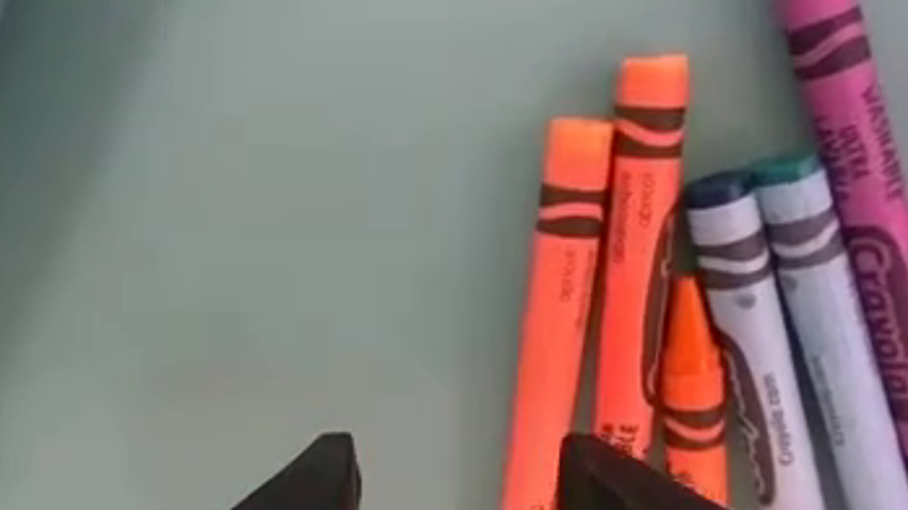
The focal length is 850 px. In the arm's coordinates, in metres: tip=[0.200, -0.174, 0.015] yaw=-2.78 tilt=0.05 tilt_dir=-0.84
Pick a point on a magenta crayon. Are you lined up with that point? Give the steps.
Magenta crayon: pixel (820, 14)
Spot straight below the gripper: (447, 392)
Error right in the image ≈ 0.045 m
Error up in the image ≈ 0.057 m
Image right, in the arm's axes = (cos(yaw), sin(yaw)) = (cos(-2.78), sin(-2.78)) = (-0.935, -0.354)
Image up, in the arm's axes = (-sin(yaw), cos(yaw)) = (0.354, -0.935)
Move = error right × image right + error up × image up = 0.045 × (-0.935, -0.354) + 0.057 × (0.354, -0.935) = (-0.022, -0.069) m
Target = tip + move = (0.200, -0.174) + (-0.022, -0.069) = (0.178, -0.243) m
Length of the move = √((-0.022)² + (-0.069)²) = 0.072 m
Lined up (within 0.02 m)? 0.072 ≥ 0.02, so no
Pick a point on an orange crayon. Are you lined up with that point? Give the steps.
Orange crayon: pixel (576, 149)
Spot straight below the gripper: (447, 392)
Error right in the image ≈ 0.016 m
Error up in the image ≈ 0.040 m
Image right, in the arm's axes = (cos(yaw), sin(yaw)) = (cos(-2.78), sin(-2.78)) = (-0.935, -0.354)
Image up, in the arm's axes = (-sin(yaw), cos(yaw)) = (0.354, -0.935)
Move = error right × image right + error up × image up = 0.016 × (-0.935, -0.354) + 0.040 × (0.354, -0.935) = (-0.001, -0.043) m
Target = tip + move = (0.200, -0.174) + (-0.001, -0.043) = (0.199, -0.217) m
Length of the move = √((-0.001)² + (-0.043)²) = 0.043 m
Lined up (within 0.02 m)? 0.043 ≥ 0.02, so no
